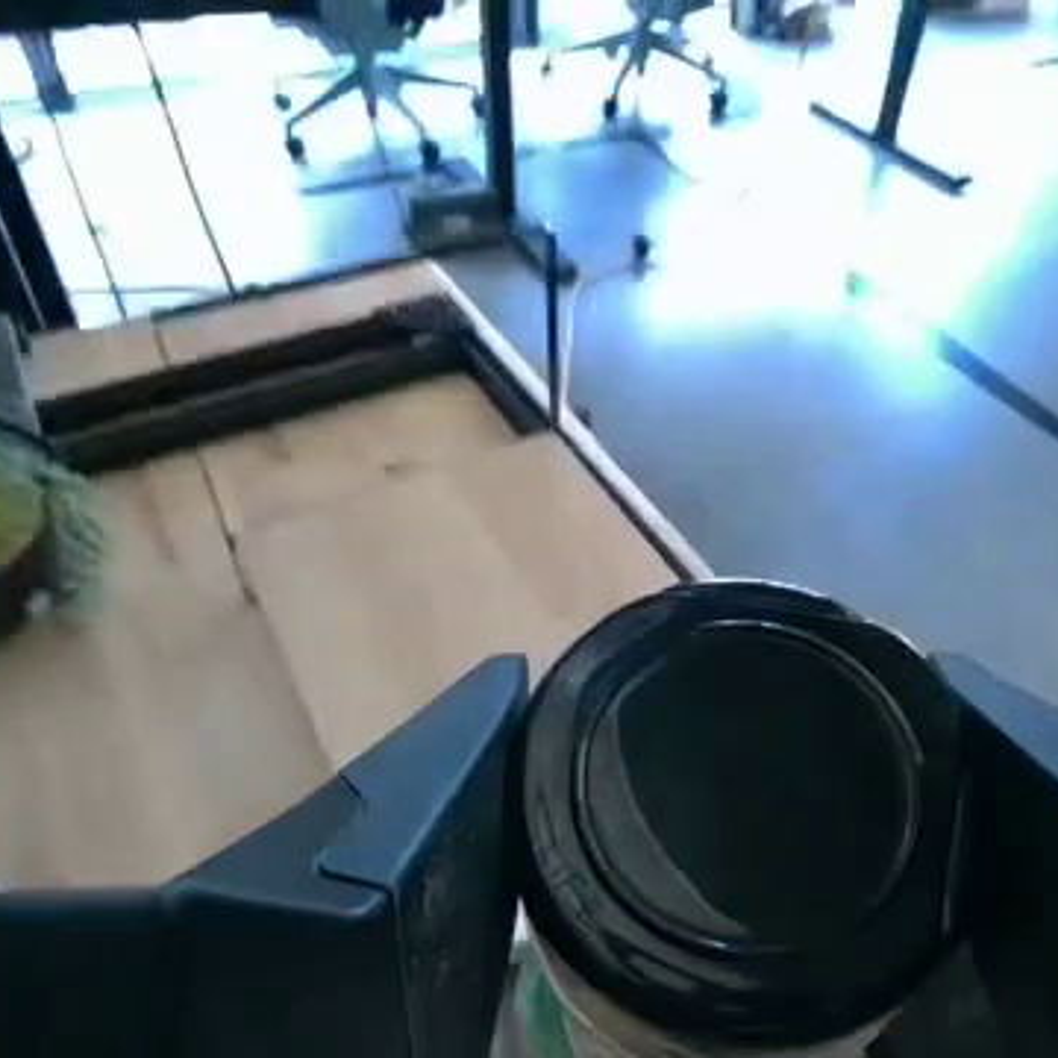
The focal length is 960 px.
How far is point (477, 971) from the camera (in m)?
0.078
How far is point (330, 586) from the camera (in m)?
0.492
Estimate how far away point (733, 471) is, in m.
1.894
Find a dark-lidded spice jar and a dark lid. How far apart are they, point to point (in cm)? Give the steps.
Dark-lidded spice jar: pixel (745, 771), depth ≈ 8.9 cm
Dark lid: pixel (559, 880), depth ≈ 8.4 cm
Difference across the image ≈ 1.9 cm
Depth difference = 8.9 - 8.4 = 0.5 cm
Total distance = √(difference across the image² + depth difference²) = √(1.9² + 0.5²) = 2.0 cm
